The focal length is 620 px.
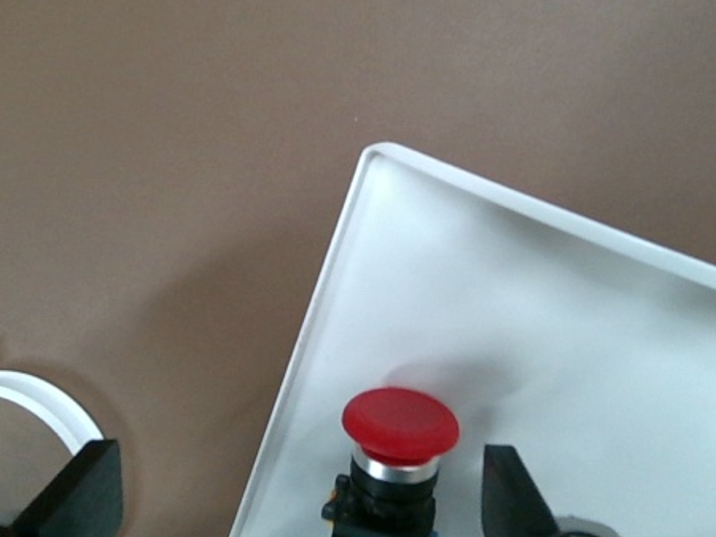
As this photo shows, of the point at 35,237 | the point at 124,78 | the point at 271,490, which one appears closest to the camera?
the point at 271,490

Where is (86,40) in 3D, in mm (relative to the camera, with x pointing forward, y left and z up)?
(374, 170, 143)

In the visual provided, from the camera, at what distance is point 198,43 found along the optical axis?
0.360 metres

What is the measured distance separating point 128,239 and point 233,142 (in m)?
0.097

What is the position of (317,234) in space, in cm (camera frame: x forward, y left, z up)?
(37.0, 2.4, 2.1)

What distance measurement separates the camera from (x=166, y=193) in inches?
15.12

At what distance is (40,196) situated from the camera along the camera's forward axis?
40.3 cm

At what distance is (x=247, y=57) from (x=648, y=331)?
26.6 centimetres

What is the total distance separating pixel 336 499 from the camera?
0.681ft

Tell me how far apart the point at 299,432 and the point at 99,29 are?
0.938 feet

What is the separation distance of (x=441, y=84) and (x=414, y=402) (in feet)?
0.646

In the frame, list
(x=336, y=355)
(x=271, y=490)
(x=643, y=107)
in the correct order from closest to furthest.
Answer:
(x=336, y=355) < (x=271, y=490) < (x=643, y=107)

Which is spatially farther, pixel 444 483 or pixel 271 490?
pixel 271 490

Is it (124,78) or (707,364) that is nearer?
(707,364)

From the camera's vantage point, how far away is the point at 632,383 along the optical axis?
8.03 inches

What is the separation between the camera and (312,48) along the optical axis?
1.139 ft

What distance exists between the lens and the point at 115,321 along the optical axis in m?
0.410

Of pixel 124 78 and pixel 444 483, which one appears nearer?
pixel 444 483

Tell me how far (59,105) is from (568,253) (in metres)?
0.335

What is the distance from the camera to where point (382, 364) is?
0.727 feet

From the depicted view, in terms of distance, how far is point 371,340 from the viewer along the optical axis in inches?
8.70

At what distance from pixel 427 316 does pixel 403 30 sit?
19.2 cm

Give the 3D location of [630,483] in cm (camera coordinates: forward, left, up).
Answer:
(21.3, -9.2, -7.3)
